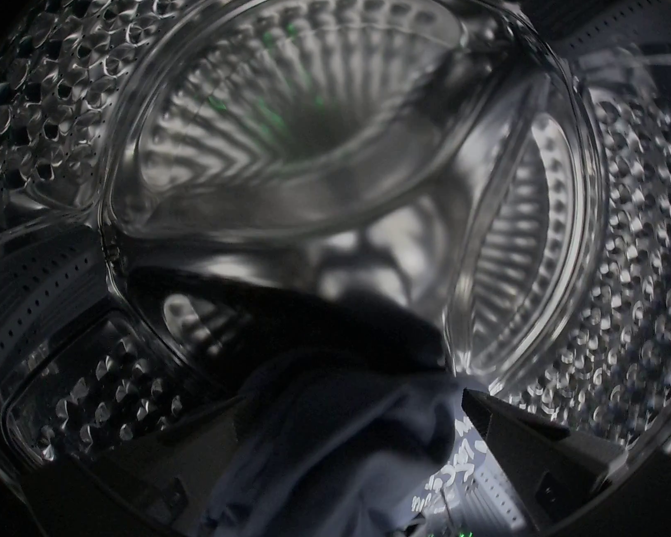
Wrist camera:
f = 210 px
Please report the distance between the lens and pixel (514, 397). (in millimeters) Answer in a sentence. The distance from the camera to pixel (514, 397) is 184 mm.
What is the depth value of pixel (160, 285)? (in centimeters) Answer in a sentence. Pixel (160, 285) lies at roughly 16.5 cm from the camera.
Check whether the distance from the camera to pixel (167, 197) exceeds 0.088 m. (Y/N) Y
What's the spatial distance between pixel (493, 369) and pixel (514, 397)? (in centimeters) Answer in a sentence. The real-world distance between pixel (493, 369) and pixel (514, 397) is approximately 5.1 cm.
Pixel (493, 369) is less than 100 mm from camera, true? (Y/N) N
